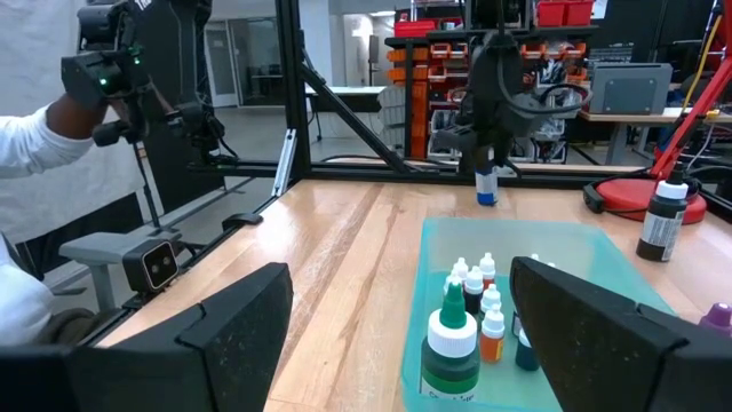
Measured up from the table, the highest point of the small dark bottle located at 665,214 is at 9.5 centimetres.
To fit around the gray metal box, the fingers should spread 24.7 centimetres.
